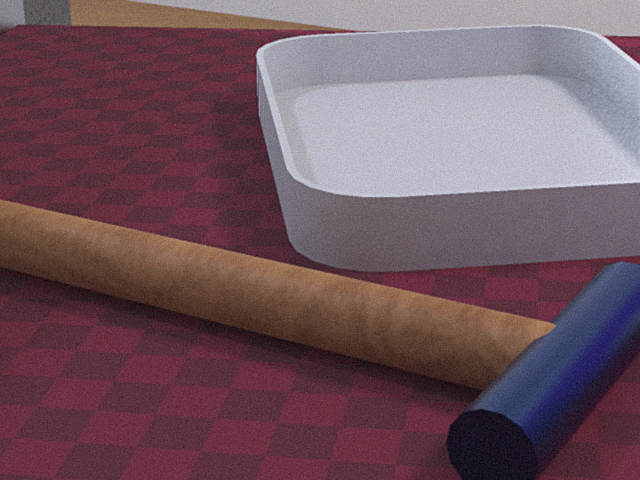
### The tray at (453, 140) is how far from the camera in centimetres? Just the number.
63.7

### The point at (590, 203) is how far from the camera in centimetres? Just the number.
50.4

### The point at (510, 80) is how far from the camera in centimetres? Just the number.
72.8

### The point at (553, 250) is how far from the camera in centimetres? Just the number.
51.0

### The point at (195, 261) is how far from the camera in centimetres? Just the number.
45.9

